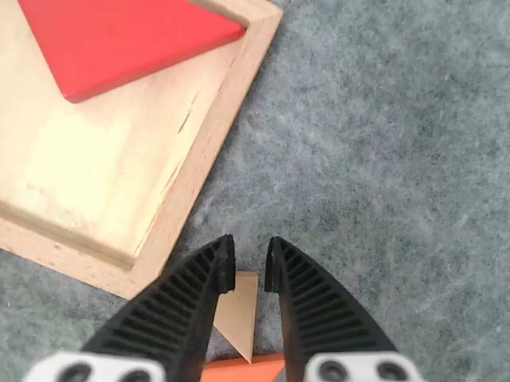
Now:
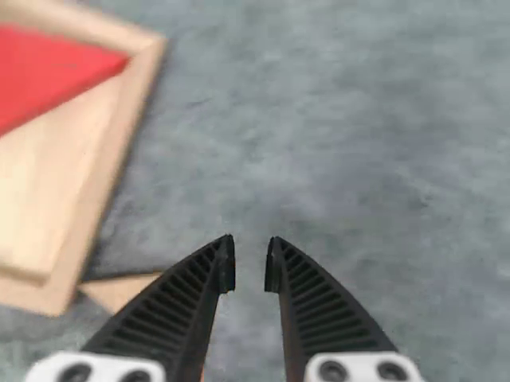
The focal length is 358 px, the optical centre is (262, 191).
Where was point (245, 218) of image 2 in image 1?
[341, 223]
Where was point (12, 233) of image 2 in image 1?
[98, 206]
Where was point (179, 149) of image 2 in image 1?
[283, 138]
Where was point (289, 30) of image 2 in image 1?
[423, 16]
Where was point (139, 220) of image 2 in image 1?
[230, 210]
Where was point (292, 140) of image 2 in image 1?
[405, 143]
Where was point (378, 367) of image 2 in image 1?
on the gripper
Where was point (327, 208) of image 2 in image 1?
[431, 225]
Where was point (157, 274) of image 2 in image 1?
[243, 271]
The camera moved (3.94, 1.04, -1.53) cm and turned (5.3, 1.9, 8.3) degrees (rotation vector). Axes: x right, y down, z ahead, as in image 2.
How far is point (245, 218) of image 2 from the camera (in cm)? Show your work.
Same point in image 1: (341, 223)
Lens distortion: small
Corrected for the turn = (341, 223) rotated by (-5.3, -1.9, -8.3) degrees = (336, 245)
Parallax in x = 336 - 245 = 91 px
Pixels from centre = 336 - 262 = 74 px
Depth = (focal length * move right - pixels from centre * move ahead) / parallax = (358 * 3.94 - 74 * (-1.53)) / 91 = (1410.52 - (-113.22)) / 91 = 1523.74 / 91 = 16.7 cm
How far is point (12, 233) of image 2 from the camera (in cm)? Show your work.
Same point in image 1: (98, 206)
Lens distortion: small
Corrected for the turn = (98, 206) rotated by (-5.3, -1.9, -8.3) degrees = (88, 265)
Parallax in x = 88 - 12 = 76 px
Pixels from centre = 88 - 262 = -174 px
Depth = (focal length * move right - pixels from centre * move ahead) / parallax = (358 * 3.94 - (-174) * (-1.53)) / 76 = (1410.52 - 266.22) / 76 = 1144.3 / 76 = 15.1 cm
